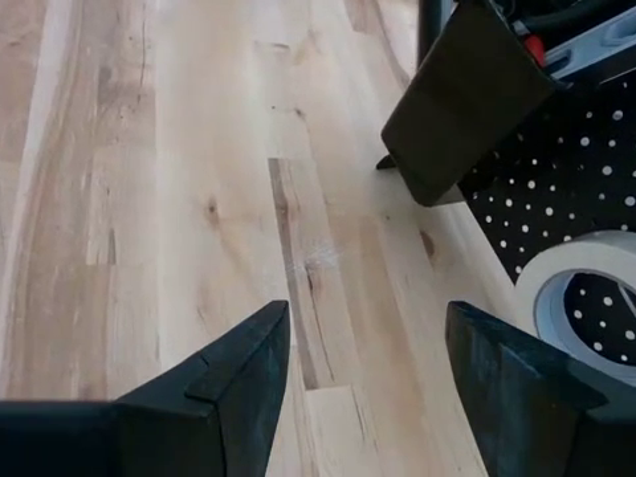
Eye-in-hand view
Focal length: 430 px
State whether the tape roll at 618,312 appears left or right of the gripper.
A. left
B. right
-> B. right
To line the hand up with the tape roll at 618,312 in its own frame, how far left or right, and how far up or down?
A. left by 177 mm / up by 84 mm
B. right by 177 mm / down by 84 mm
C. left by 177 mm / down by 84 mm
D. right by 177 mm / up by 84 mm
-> B. right by 177 mm / down by 84 mm
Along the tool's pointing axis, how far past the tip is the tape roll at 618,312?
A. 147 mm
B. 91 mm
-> A. 147 mm
